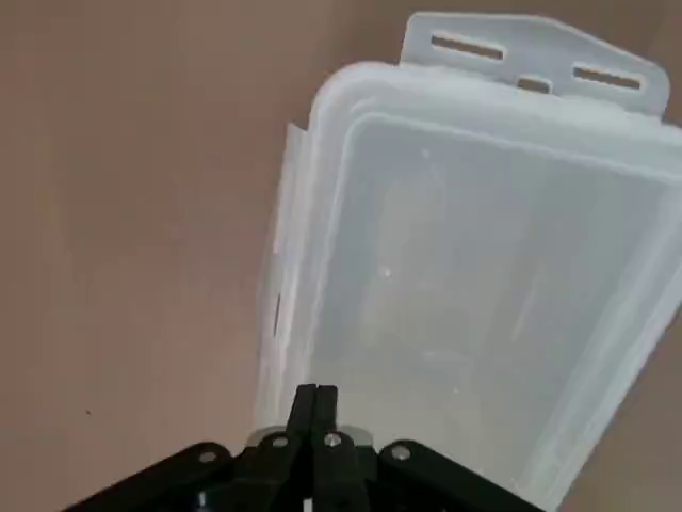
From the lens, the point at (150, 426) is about 14.5 in away.
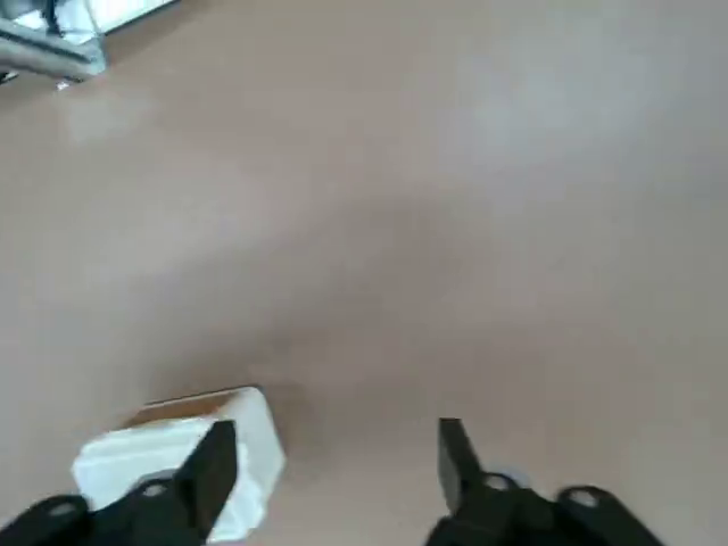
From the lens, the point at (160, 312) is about 24.5 in away.
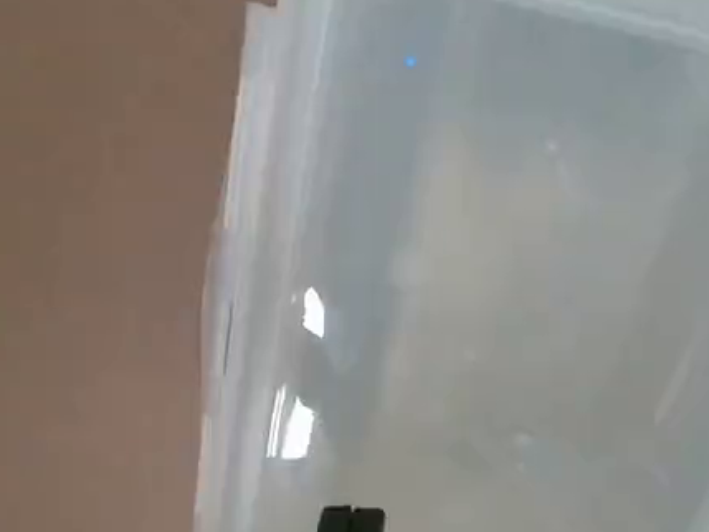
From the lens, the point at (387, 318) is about 11.1 in away.
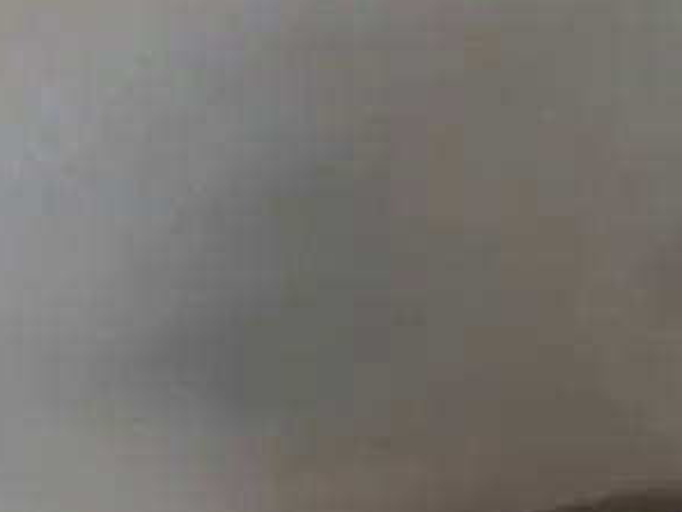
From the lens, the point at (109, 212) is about 11.6 in away.
